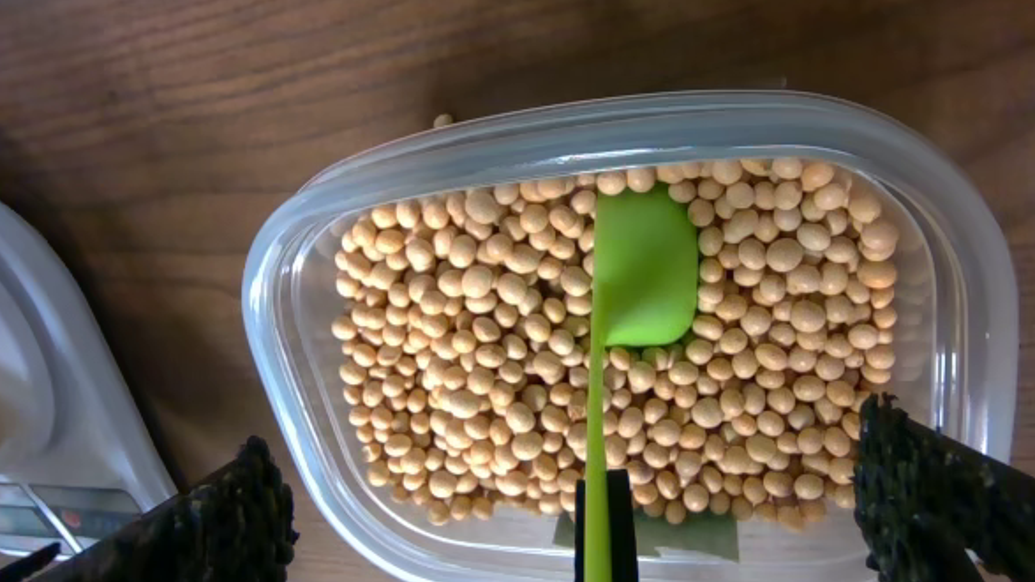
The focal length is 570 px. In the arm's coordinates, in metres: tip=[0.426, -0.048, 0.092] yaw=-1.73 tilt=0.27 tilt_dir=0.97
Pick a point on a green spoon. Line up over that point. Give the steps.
Green spoon: pixel (647, 254)
Spot straight below the gripper: (600, 352)
Error right in the picture ≈ 0.011 m
Error up in the picture ≈ 0.026 m
Picture right, in the arm's axes = (cos(yaw), sin(yaw)) = (cos(-1.73), sin(-1.73)) = (-0.159, -0.987)
Picture up, in the arm's axes = (-sin(yaw), cos(yaw)) = (0.987, -0.159)
Move = error right × picture right + error up × picture up = 0.011 × (-0.159, -0.987) + 0.026 × (0.987, -0.159) = (0.024, -0.015) m
New position = tip + move = (0.426, -0.048) + (0.024, -0.015) = (0.450, -0.063) m
Length of the move = √(0.024² + (-0.015)²) = 0.028 m
Lined up to begin with (within 0.02 m)? 0.028 ≥ 0.02, so no
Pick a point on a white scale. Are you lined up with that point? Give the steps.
White scale: pixel (80, 475)
Spot straight below the gripper: (600, 352)
Error right in the picture ≈ -0.252 m
Error up in the picture ≈ -0.114 m
Picture right, in the arm's axes = (cos(yaw), sin(yaw)) = (cos(-1.73), sin(-1.73)) = (-0.159, -0.987)
Picture up, in the arm's axes = (-sin(yaw), cos(yaw)) = (0.987, -0.159)
Move = error right × picture right + error up × picture up = -0.252 × (-0.159, -0.987) + (-0.114) × (0.987, -0.159) = (-0.072, 0.267) m
New position = tip + move = (0.426, -0.048) + (-0.072, 0.267) = (0.354, 0.219) m
Length of the move = √((-0.072)² + 0.267²) = 0.277 m
Lined up (within 0.02 m)? 0.277 ≥ 0.02, so no
